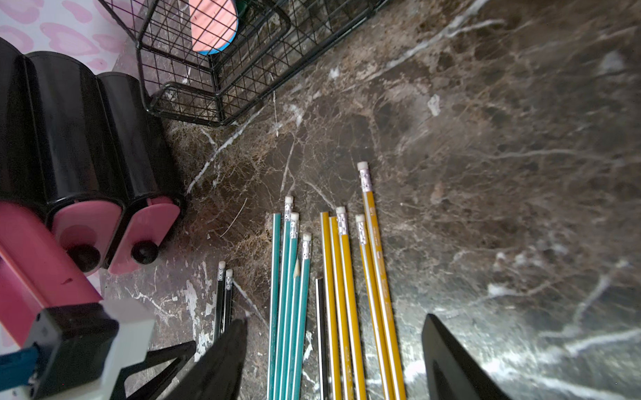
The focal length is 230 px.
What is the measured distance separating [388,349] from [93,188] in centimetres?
30.0

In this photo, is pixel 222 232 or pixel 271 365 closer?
pixel 271 365

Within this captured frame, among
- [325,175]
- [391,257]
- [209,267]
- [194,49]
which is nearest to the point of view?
[391,257]

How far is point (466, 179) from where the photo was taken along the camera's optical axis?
0.427 feet

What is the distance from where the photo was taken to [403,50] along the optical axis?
14.7cm

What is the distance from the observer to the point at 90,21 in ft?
1.364

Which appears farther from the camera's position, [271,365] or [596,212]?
[271,365]

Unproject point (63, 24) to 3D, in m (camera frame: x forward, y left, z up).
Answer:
(0.411, 0.453, 0.289)

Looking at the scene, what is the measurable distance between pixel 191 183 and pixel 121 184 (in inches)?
2.76

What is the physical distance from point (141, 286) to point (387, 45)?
0.521 meters

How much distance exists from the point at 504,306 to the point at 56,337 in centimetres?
22.5

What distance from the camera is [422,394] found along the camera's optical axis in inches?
5.90

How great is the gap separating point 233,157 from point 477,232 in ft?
0.741

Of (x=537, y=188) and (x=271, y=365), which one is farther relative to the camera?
(x=271, y=365)

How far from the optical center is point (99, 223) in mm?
250

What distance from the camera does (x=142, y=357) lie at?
14.3 centimetres

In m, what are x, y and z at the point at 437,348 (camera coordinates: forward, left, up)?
(0.083, -0.042, -0.049)

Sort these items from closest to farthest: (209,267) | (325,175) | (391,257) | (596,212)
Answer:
(596,212) < (391,257) < (325,175) < (209,267)

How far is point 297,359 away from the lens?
20.2 cm

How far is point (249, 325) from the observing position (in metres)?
0.248

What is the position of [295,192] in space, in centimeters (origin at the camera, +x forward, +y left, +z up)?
(20.3, 2.2, 0.6)

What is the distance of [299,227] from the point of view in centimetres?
20.1

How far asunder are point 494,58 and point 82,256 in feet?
1.345
